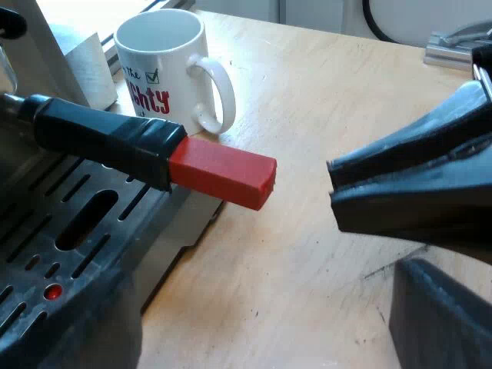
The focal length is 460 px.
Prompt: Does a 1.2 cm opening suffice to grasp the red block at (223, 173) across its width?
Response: no

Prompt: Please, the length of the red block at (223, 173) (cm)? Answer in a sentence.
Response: The physical length of the red block at (223, 173) comes to roughly 5 cm.

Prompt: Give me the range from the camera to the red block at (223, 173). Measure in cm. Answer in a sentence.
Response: In camera coordinates, the red block at (223, 173) has a depth of 20 cm.

